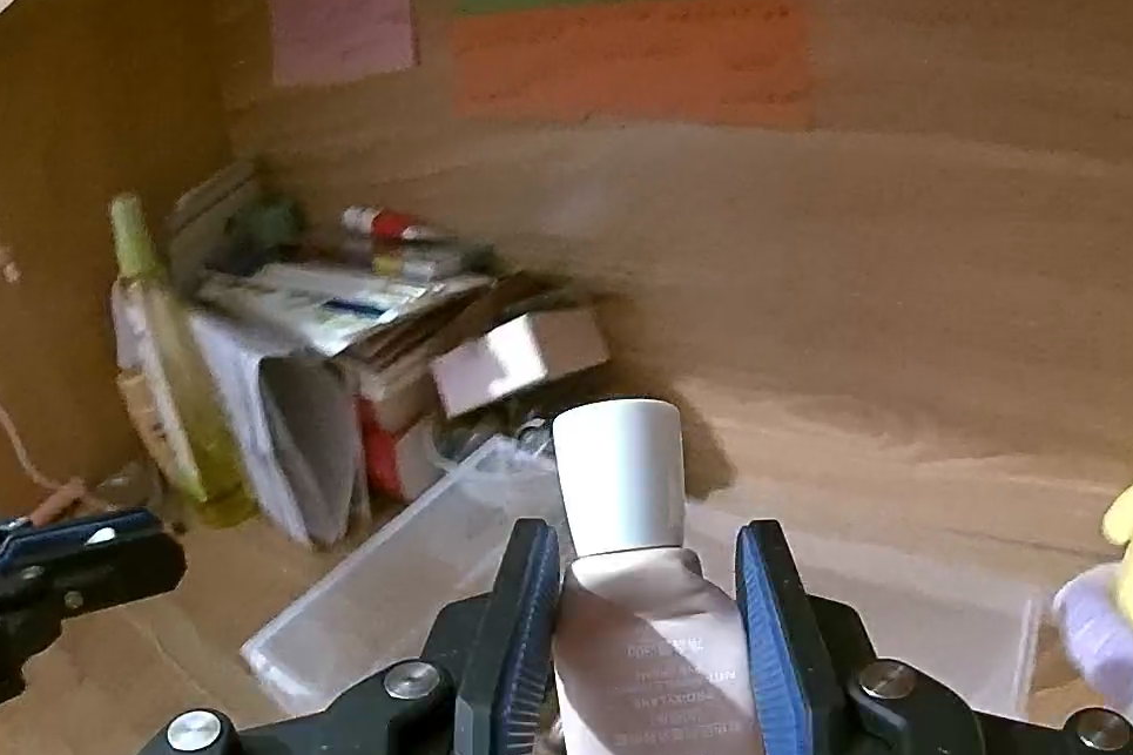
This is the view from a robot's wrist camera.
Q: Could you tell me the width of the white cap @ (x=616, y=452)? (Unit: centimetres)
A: About 2.2 cm.
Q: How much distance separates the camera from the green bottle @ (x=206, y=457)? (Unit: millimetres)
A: I'd say 393 mm.
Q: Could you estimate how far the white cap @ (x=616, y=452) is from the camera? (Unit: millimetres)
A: I'd say 123 mm.
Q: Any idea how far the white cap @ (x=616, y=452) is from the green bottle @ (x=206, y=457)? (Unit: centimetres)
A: Best guess: 38.1 cm.
